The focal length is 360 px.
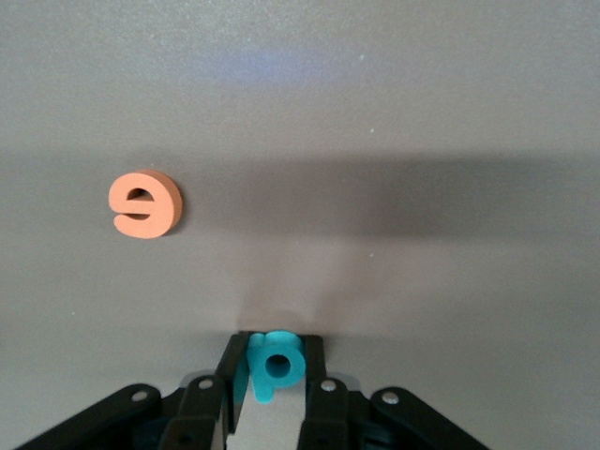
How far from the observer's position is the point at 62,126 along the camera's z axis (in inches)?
5.34

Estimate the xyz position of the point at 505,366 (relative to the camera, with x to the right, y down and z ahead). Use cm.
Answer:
(8.5, 5.9, 15.1)

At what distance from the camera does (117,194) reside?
133mm

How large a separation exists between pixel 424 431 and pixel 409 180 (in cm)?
7.9

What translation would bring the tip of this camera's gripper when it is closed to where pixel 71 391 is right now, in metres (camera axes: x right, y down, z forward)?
(-0.105, 0.023, 0.017)

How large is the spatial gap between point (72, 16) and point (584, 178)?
0.603ft

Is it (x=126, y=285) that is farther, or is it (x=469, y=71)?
(x=126, y=285)

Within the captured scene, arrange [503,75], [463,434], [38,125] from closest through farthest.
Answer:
[463,434] → [503,75] → [38,125]

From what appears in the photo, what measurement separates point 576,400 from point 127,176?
20.3 cm

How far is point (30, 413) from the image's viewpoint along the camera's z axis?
188 mm

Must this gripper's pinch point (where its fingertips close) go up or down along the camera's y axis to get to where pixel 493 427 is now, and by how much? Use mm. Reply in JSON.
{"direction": "down", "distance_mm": 31}

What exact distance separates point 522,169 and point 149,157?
0.441ft

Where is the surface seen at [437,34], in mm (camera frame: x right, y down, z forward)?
(43, -61, 114)

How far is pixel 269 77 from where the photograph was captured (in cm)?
12.3

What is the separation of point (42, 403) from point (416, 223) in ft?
0.67

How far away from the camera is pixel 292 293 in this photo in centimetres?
14.9

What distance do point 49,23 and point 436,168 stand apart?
0.471 ft

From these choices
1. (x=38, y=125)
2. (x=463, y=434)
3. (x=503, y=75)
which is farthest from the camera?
(x=38, y=125)

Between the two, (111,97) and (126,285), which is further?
(126,285)

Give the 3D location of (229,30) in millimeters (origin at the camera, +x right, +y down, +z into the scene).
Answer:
(-24, -65, 119)

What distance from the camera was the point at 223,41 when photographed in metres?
0.12

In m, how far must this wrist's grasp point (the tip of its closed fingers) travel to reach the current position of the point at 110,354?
0.08

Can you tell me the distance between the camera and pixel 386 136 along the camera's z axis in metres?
0.13

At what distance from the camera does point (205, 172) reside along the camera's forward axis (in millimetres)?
136

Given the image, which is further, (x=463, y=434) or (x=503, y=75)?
(x=503, y=75)

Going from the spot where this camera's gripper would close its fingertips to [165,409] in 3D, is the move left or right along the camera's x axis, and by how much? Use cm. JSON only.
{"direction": "left", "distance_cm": 3.2}

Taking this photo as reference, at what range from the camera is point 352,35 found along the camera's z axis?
0.12 m
